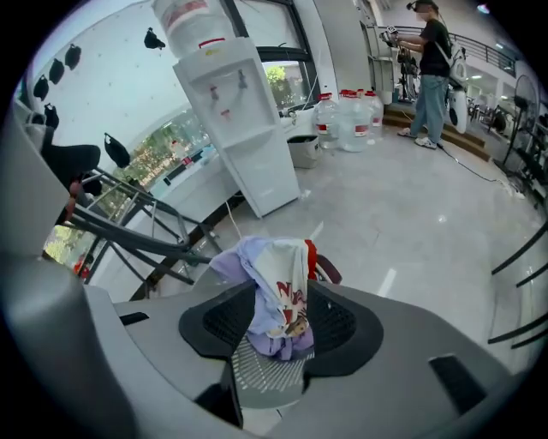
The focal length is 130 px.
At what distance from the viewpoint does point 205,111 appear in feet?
1.14

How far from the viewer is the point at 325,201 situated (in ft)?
2.38

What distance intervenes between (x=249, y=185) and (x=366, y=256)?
2.020ft

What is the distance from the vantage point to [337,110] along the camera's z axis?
33.50 inches

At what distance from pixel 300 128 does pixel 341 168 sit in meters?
0.54

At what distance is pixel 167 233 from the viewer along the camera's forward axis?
64.3 centimetres

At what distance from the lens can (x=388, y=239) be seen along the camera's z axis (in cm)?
48.2

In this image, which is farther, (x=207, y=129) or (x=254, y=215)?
(x=254, y=215)

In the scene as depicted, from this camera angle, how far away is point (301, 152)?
90.7cm

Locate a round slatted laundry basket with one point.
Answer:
(262, 370)

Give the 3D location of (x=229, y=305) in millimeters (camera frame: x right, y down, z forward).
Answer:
(-31, 52, 66)

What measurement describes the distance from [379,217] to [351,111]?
86.2 cm

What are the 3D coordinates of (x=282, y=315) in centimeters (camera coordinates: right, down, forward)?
(0.1, 24.9, 29.1)

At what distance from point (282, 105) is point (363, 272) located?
1.66 m

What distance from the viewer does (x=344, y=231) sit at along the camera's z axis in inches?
22.62

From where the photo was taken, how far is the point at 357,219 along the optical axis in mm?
592

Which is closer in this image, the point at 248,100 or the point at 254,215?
the point at 248,100

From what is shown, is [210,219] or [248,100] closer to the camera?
[248,100]
